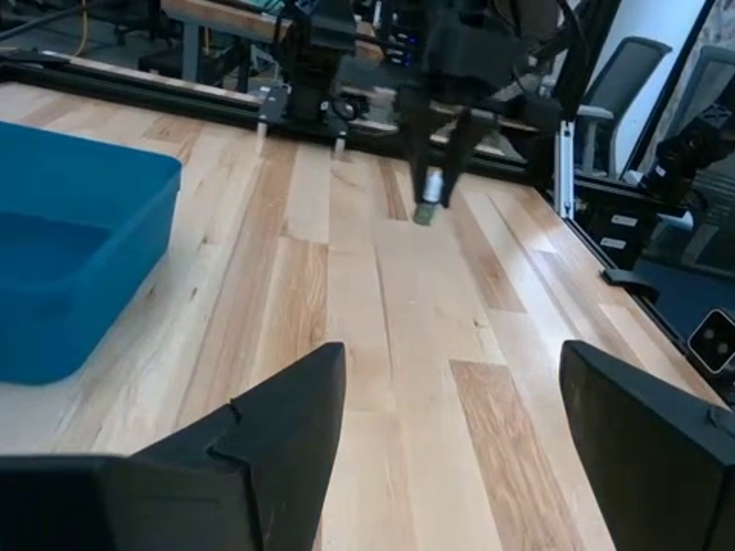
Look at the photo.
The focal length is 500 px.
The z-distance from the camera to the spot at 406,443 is 28.1 cm.
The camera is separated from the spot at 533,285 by 48.1 cm.
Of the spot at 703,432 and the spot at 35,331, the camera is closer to the spot at 703,432.
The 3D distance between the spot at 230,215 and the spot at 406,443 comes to 28.5 cm.
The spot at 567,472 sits 28.3 cm from the camera.
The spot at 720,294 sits 127.7 cm from the camera.
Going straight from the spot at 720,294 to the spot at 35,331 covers 152.8 cm.
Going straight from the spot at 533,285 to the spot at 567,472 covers 22.9 cm.
